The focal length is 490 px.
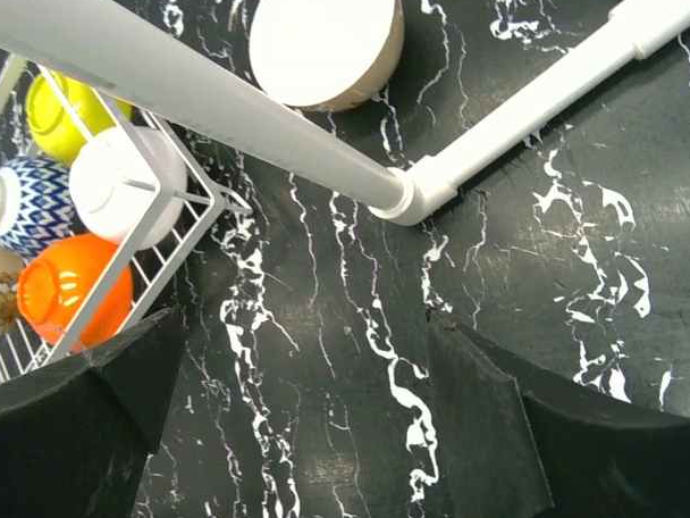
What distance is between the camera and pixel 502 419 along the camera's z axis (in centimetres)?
8.6

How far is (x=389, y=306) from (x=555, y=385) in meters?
0.277

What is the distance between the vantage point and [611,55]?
28.5 centimetres

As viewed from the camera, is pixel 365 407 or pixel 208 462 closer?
pixel 365 407

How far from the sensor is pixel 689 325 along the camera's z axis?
27.8 cm

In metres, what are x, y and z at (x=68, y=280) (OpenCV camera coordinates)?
(-0.236, 0.018, 0.409)

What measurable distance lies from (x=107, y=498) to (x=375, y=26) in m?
0.307

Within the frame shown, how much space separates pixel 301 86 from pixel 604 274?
230 millimetres

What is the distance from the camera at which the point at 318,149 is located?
0.747ft

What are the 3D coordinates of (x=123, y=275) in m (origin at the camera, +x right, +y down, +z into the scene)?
(-0.194, 0.014, 0.421)

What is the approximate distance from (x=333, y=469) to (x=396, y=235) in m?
0.186

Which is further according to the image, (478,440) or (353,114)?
(353,114)

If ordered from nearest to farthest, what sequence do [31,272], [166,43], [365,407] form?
1. [166,43]
2. [365,407]
3. [31,272]

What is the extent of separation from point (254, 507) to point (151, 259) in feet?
0.814

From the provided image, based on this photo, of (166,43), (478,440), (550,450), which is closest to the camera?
(550,450)

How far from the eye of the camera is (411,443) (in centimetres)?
34.9

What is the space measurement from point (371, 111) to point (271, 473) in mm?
304

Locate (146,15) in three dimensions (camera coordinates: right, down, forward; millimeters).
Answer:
(-218, -268, 532)

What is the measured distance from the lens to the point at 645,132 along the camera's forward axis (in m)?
0.296

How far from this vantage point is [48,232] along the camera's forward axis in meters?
0.475

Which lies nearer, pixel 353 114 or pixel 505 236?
pixel 505 236

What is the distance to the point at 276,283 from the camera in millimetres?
416

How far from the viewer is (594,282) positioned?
30.3cm
